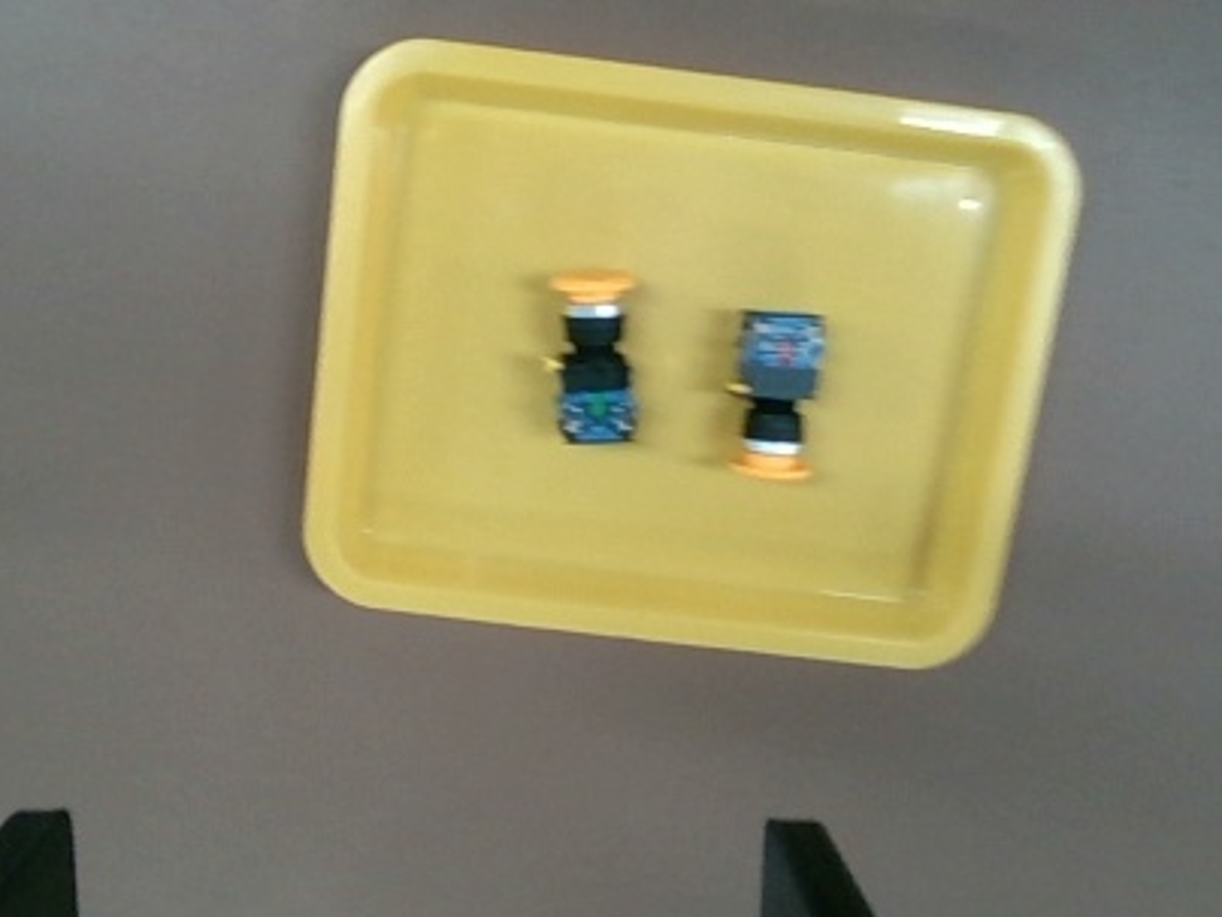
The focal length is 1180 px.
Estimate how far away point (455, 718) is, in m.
0.602
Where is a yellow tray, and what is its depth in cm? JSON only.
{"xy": [406, 416], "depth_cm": 57.4}
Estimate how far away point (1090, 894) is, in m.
0.619
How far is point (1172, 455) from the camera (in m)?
0.575
